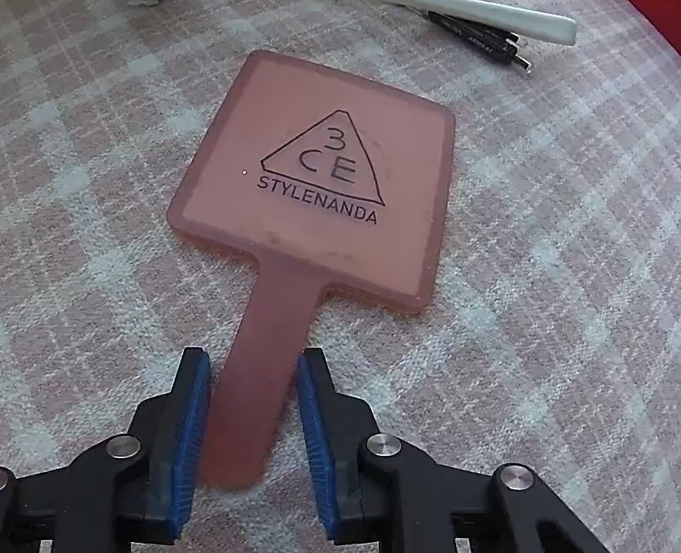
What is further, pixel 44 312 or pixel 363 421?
pixel 44 312

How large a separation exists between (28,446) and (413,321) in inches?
5.10

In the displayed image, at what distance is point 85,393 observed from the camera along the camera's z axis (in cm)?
11.3

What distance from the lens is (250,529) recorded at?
0.111m

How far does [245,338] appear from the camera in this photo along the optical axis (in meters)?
0.128

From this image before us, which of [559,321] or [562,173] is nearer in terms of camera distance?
[559,321]

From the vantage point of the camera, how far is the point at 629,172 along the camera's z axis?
0.196m

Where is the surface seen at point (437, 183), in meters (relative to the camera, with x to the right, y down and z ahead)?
(0.037, -0.034, 0.160)

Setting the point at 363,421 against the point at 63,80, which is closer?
the point at 363,421

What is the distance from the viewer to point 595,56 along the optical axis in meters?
0.231

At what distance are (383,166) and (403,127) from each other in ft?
0.072

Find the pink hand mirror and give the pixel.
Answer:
(320,183)

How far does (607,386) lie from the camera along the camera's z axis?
0.151 meters

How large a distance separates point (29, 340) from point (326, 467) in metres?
0.102

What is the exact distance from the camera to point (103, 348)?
0.391 feet

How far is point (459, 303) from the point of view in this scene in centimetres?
14.8

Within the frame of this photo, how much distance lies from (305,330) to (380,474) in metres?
0.062

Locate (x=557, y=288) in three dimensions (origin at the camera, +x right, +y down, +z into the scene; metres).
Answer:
(0.087, 0.006, 0.160)
